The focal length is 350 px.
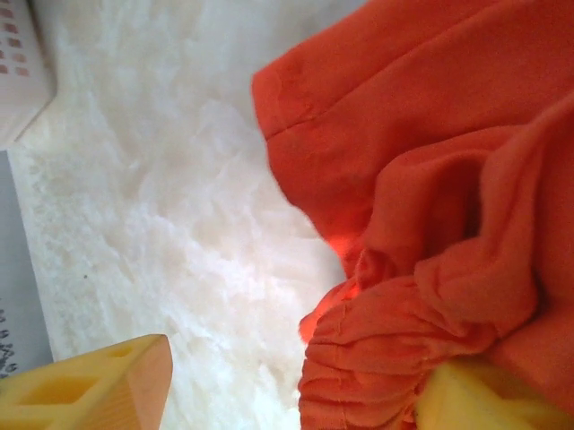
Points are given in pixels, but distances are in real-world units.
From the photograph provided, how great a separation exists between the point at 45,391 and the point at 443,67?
4.13 inches

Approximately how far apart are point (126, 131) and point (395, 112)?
0.18 metres

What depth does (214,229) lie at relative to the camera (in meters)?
0.17

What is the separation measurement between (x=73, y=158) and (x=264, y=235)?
220 mm

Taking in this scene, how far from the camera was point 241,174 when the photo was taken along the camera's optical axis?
15.3 cm

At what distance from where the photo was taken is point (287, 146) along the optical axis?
0.10m

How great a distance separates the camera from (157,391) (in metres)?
0.09

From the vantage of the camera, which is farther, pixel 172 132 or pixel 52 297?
pixel 52 297

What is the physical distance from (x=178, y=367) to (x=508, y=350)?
0.22 meters

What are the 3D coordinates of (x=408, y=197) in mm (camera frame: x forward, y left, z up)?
(76, -26, 5)

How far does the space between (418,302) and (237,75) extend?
0.374ft

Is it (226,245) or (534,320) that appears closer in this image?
(534,320)

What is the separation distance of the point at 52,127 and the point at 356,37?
31.6 centimetres

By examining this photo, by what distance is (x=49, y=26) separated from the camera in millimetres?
262

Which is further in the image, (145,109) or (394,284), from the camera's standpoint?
(145,109)

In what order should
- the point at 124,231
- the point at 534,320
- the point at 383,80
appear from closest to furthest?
the point at 534,320, the point at 383,80, the point at 124,231

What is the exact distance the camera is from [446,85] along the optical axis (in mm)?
76

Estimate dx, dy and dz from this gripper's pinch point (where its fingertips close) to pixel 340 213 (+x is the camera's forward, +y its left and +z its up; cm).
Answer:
(0.5, -1.4, 3.7)

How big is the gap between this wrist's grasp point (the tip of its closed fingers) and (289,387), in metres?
0.08

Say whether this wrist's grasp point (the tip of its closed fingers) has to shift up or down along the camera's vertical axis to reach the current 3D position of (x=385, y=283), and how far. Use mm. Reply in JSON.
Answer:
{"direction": "up", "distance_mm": 21}

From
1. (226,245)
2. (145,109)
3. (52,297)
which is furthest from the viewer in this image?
(52,297)

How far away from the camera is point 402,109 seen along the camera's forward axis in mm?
83

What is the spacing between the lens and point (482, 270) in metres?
0.06

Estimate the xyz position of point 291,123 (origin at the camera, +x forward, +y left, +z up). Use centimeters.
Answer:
(9.8, -0.1, 2.7)

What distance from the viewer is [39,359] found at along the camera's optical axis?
1.823 feet

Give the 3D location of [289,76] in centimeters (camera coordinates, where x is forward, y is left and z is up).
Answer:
(9.8, -0.1, 4.0)

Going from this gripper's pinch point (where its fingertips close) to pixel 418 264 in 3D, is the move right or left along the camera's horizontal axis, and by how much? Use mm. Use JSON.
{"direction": "right", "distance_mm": 26}
